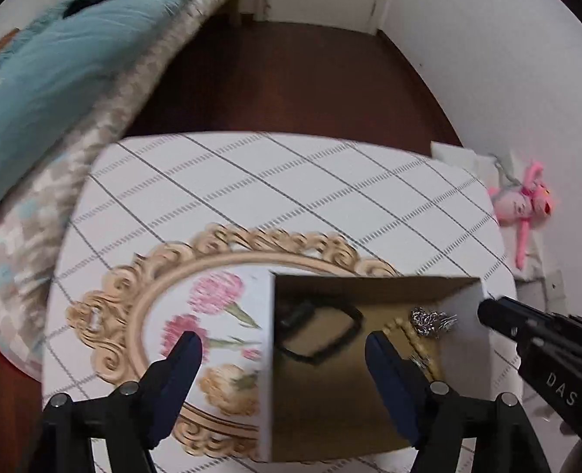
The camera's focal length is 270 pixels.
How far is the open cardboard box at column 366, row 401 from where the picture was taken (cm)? It's 19.2 cm away.
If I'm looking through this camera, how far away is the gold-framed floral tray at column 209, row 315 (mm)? Roughly 213 mm from the viewpoint.
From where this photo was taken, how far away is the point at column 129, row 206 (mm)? 251 mm, roughly.
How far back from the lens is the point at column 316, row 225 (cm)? 26.2 cm from the camera.
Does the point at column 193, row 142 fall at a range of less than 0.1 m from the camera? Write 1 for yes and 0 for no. 0
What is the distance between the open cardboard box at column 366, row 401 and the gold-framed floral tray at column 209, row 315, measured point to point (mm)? Approximately 156 mm.
